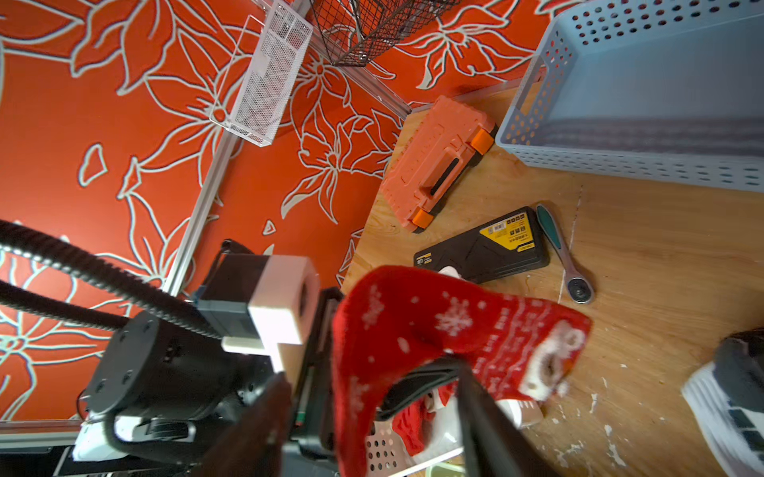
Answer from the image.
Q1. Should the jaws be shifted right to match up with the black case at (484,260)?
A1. Yes

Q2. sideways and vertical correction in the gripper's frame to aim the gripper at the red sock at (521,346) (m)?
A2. 0.083 right; 0.034 down

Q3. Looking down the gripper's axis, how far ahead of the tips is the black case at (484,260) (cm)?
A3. 32.0

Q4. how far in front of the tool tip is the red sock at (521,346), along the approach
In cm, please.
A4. 4.6

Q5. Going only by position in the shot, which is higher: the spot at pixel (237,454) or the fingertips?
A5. The fingertips

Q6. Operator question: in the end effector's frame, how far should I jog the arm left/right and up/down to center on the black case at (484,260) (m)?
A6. 0.182 right; 0.152 down

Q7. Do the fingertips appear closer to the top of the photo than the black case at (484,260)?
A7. No

